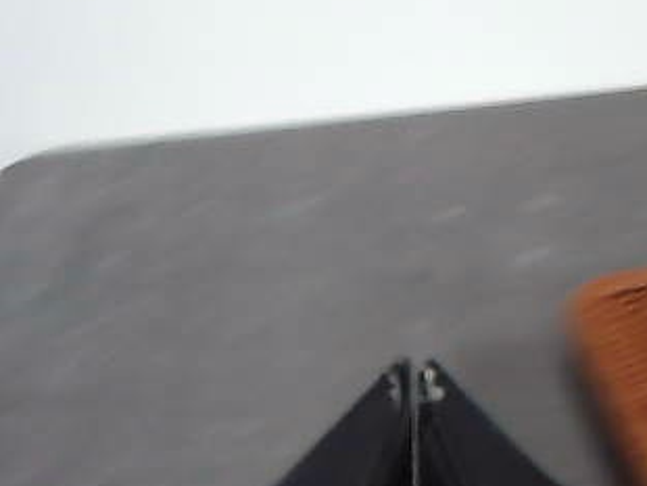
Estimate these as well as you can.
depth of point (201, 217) 27.9 inches
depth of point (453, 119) 31.2 inches
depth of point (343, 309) 22.5 inches
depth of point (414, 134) 30.7 inches
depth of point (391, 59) 31.3 inches
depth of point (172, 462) 18.8 inches
